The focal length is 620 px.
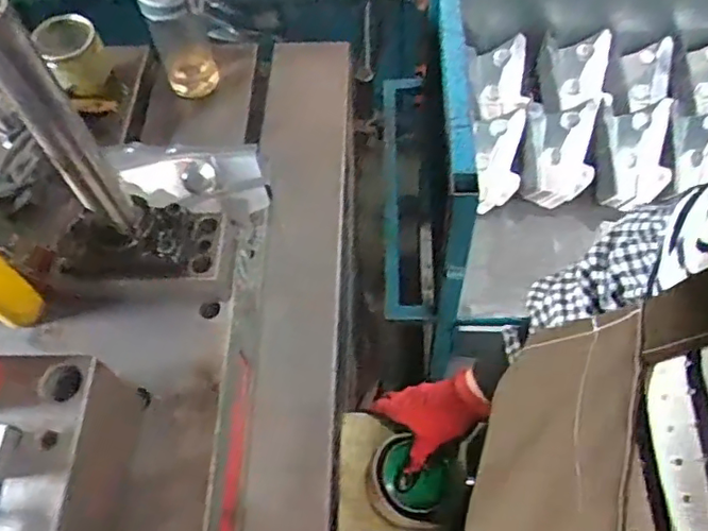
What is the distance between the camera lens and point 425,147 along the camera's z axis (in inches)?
69.94

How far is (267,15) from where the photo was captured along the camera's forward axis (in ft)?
6.084

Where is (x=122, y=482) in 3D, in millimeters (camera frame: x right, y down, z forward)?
(-179, 168, 481)

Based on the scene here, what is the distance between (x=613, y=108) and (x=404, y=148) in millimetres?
619

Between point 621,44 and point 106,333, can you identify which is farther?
point 621,44

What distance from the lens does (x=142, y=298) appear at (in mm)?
579

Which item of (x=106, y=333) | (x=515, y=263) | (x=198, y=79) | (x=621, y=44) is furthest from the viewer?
(x=621, y=44)

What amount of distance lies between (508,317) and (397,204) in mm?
865

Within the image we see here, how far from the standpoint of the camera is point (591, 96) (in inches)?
51.71

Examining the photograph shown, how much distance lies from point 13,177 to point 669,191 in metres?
1.138

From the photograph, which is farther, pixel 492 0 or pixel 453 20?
pixel 492 0

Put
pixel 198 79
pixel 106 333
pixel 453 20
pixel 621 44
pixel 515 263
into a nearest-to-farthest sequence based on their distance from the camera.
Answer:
pixel 106 333, pixel 198 79, pixel 453 20, pixel 515 263, pixel 621 44

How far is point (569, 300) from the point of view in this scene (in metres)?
0.501

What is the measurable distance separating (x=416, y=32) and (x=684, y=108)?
59.0cm

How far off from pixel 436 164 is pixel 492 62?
481 mm

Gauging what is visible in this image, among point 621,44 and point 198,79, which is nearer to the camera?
point 198,79

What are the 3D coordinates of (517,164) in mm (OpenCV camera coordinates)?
(329, -205, 1255)

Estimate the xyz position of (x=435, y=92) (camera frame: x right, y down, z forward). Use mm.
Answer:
(208, -443, 1592)

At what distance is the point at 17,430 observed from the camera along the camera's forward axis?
0.414 metres

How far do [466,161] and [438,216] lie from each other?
44.53 inches

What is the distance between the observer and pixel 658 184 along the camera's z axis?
4.048 feet

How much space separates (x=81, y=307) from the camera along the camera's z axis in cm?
58.1

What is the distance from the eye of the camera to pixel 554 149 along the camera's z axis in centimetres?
125.4
